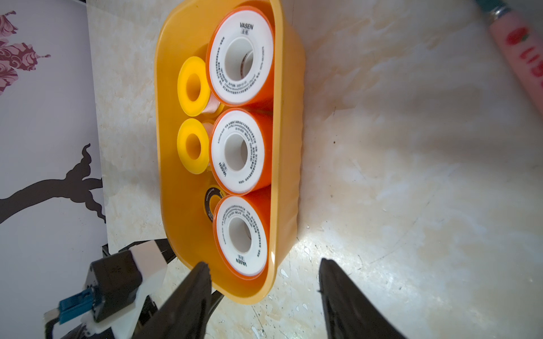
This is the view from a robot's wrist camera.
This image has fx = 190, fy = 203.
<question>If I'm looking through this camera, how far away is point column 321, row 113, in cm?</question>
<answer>about 17.4 cm</answer>
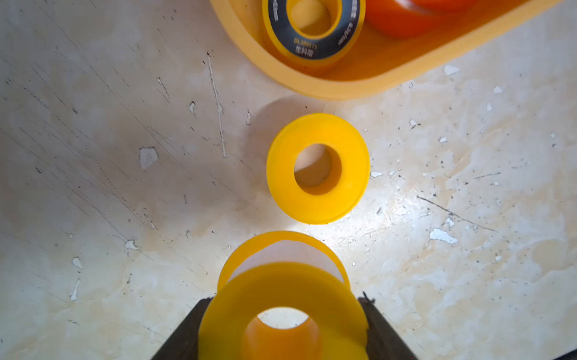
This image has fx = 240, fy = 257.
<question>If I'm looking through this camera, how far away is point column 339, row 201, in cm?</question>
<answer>about 13.4 cm</answer>
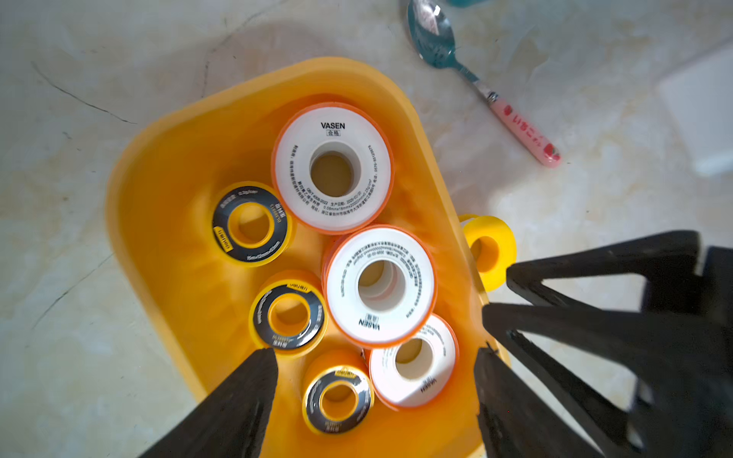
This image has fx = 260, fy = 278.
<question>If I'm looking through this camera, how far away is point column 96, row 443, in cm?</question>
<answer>about 17.6 cm</answer>
